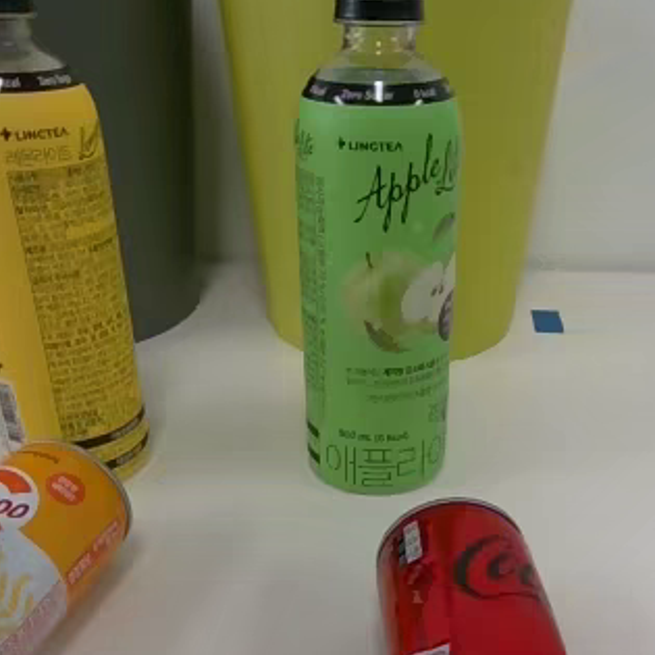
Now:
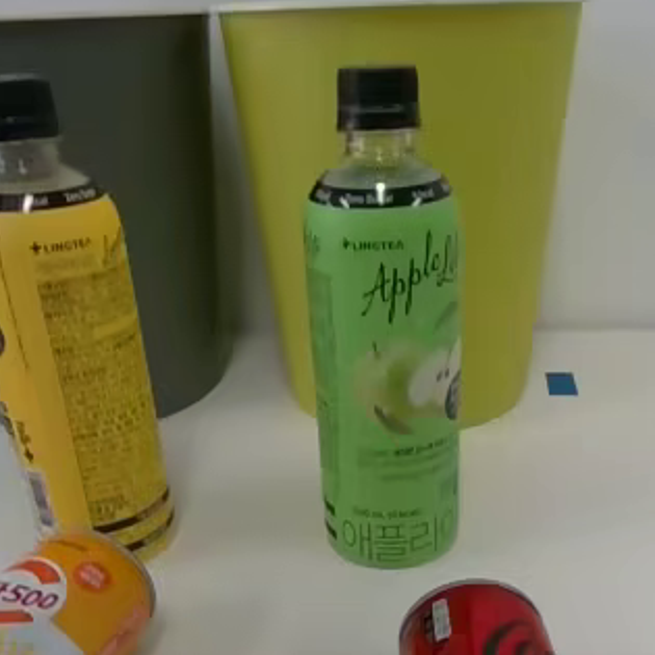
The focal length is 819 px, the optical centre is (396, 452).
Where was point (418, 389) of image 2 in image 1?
[412, 305]
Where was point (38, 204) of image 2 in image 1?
[9, 86]
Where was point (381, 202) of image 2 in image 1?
[380, 100]
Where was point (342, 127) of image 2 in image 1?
[339, 17]
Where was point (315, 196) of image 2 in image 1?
[309, 92]
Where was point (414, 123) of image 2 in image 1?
[417, 17]
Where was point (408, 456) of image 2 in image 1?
[398, 376]
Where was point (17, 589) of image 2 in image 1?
out of view
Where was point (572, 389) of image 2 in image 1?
[559, 328]
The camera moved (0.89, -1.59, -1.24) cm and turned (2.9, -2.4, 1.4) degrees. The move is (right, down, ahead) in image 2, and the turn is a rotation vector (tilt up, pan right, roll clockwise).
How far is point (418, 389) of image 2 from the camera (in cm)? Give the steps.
In image 1: (412, 305)
Lens distortion: small
Corrected for the turn = (412, 305) rotated by (-2.9, 2.4, -1.4) degrees = (443, 346)
Disparity in y = 346 - 389 = -43 px
Pixels from centre = 346 - 452 = -106 px
Depth = (focal length · move down - pixels from centre · move ahead) / disparity = (819 · (-1.59) - (-106) · (-1.24)) / (-43) = (-1302.21 - 131.44) / (-43) = -1433.65 / (-43) = 33.3 cm
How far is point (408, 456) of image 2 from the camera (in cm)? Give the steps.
In image 1: (398, 376)
Lens distortion: small
Corrected for the turn = (398, 376) rotated by (-2.9, 2.4, -1.4) degrees = (431, 417)
Disparity in y = 417 - 456 = -39 px
Pixels from centre = 417 - 452 = -35 px
Depth = (focal length · move down - pixels from centre · move ahead) / disparity = (819 · (-1.59) - (-35) · (-1.24)) / (-39) = (-1302.21 - 43.4) / (-39) = -1345.61 / (-39) = 34.5 cm
